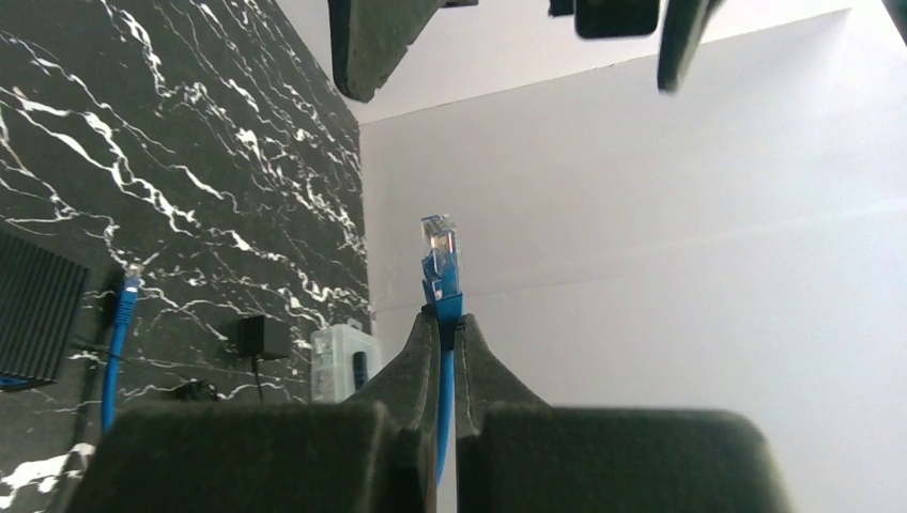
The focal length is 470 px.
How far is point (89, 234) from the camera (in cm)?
29.4
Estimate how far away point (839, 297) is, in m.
0.665
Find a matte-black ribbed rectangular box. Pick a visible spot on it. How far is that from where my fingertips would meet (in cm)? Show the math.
Where the fingertips would meet: pixel (448, 320), depth ≈ 14.9 cm
Matte-black ribbed rectangular box: pixel (42, 280), depth ≈ 23.6 cm
Forward = object depth - fingertip depth = 23.6 - 14.9 = 8.7 cm
Right of the fingertips ≈ -21.0 cm
Down from the fingertips ≈ -0.9 cm
Total distance = √(forward² + right² + down²) = √(8.7² + (-21.0)² + (-0.9)²) = 22.7 cm
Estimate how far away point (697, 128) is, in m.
0.784
